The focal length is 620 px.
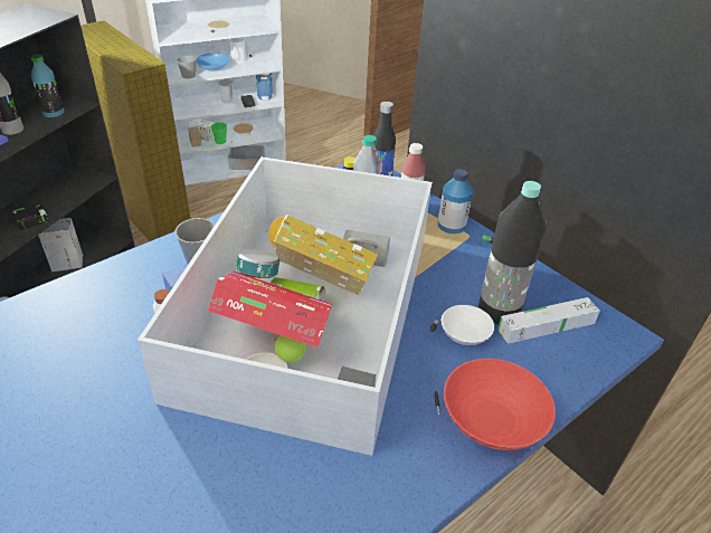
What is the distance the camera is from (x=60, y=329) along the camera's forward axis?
4.024ft

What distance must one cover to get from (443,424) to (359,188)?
0.580 meters

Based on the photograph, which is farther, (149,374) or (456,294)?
(456,294)

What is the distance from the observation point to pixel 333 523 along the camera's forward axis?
94.8cm

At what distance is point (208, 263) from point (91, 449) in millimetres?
400

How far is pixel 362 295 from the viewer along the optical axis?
1.335 metres

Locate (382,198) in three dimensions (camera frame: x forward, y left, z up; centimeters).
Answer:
(142.6, -6.2, 15.7)

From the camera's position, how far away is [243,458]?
1.024 m

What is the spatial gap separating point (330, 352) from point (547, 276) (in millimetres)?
541

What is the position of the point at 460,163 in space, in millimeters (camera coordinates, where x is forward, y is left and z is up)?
(1775, -296, 293)

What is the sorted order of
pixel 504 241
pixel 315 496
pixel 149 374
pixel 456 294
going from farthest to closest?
1. pixel 456 294
2. pixel 504 241
3. pixel 149 374
4. pixel 315 496

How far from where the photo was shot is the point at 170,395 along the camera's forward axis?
3.506ft

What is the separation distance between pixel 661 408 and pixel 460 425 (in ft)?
4.595

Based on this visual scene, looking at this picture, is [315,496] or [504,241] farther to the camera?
[504,241]

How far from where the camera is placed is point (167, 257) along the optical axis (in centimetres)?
141.0

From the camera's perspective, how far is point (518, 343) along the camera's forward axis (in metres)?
1.252

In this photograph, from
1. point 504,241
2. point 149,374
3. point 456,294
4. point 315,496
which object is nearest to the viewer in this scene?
point 315,496

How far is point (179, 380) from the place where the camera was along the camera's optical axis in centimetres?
103.4

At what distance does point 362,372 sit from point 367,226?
0.462 m

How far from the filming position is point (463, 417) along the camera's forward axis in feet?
3.610

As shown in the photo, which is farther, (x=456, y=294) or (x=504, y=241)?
(x=456, y=294)

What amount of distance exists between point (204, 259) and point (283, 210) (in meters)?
0.369

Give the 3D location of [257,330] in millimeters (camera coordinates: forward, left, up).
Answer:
(1244, 199, -129)
